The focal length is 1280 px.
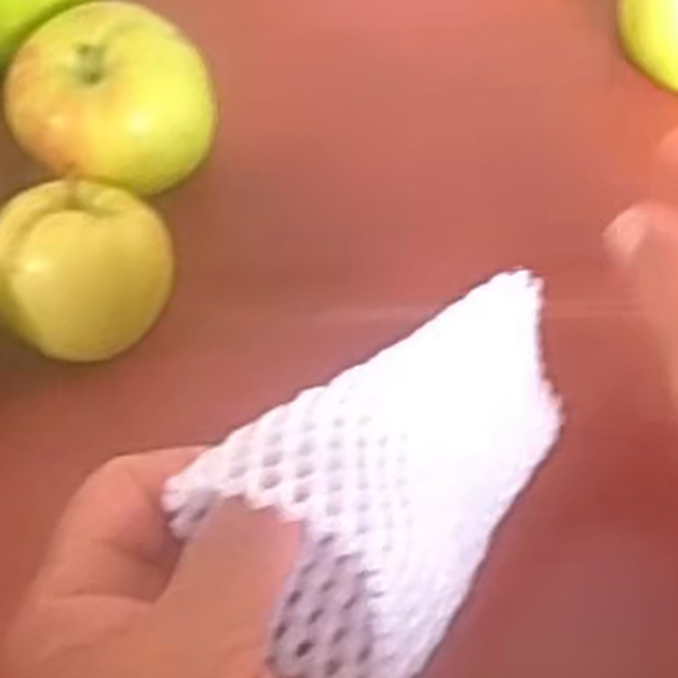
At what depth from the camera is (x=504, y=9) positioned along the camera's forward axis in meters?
0.535

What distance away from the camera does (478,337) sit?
1.096 ft

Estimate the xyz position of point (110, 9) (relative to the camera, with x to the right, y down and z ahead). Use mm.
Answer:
(-77, -111, 433)

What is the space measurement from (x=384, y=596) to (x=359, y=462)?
0.034 meters

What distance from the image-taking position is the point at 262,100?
519 mm

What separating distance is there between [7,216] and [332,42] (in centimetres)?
18.2

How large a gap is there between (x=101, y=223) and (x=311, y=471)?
155 millimetres

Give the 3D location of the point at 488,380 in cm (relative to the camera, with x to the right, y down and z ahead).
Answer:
(3.9, 1.1, 33.3)

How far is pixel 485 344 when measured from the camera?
13.18 inches

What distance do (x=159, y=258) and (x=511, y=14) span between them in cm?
21.0

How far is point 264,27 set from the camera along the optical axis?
52.4cm

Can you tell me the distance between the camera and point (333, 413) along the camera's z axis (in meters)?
0.290

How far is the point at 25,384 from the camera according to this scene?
458mm

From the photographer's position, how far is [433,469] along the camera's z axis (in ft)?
0.987

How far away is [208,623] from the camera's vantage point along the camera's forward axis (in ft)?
0.860

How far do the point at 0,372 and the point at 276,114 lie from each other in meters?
0.154

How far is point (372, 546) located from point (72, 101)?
22.1 centimetres

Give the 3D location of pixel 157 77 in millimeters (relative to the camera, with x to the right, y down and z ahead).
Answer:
(-60, -87, 425)
